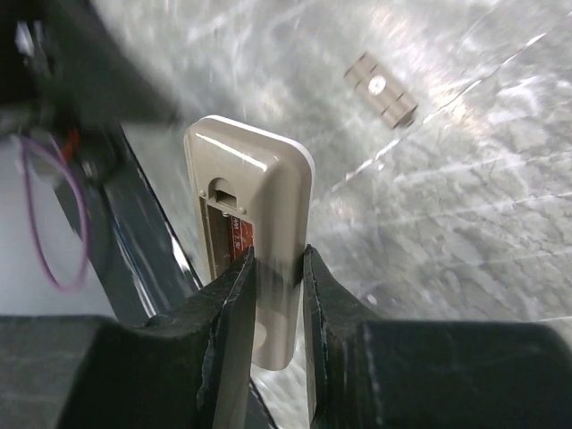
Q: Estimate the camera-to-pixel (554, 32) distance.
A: Pixel (554, 32) sits about 8.1 inches away.
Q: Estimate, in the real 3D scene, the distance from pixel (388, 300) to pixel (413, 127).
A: It's about 4.9 inches.
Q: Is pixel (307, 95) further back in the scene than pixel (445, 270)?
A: yep
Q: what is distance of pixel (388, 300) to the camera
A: The camera is 10.0 inches from pixel (388, 300).
